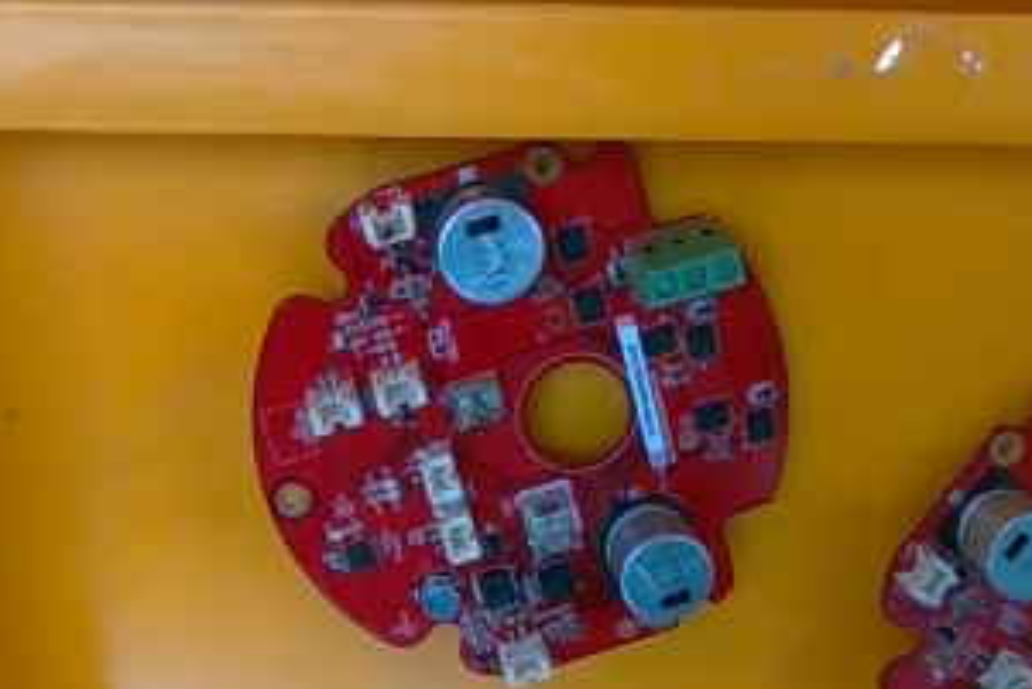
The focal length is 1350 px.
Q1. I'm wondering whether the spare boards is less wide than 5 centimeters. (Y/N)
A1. N

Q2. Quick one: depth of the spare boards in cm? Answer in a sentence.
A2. The camera sees the spare boards at a depth of 22.9 centimeters.

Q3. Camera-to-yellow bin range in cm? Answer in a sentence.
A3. Relative to the camera, the yellow bin sits at a depth of 24.9 centimeters.

